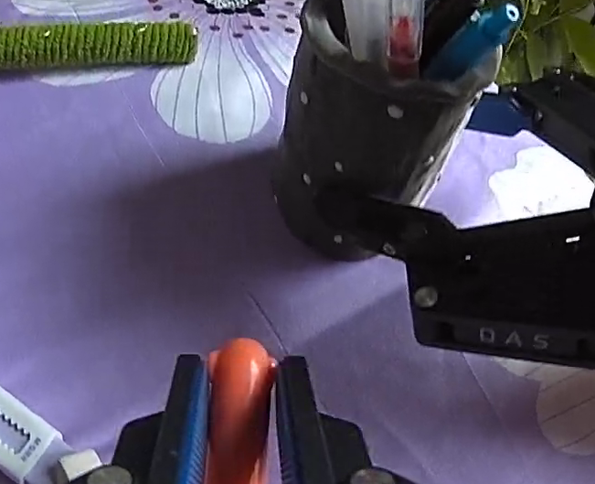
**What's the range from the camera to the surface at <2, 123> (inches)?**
9.8 inches

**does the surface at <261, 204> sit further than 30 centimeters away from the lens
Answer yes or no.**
No

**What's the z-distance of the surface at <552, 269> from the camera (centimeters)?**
15.2 centimeters

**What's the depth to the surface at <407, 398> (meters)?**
0.210 meters

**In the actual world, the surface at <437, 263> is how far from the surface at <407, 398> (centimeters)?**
6.8 centimeters

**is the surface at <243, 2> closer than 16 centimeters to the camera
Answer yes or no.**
No

